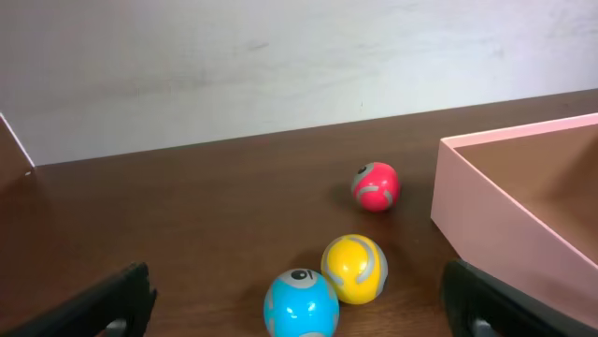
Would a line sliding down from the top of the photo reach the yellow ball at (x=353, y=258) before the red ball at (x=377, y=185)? No.
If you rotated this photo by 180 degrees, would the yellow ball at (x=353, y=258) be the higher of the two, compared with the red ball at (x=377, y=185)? Yes.
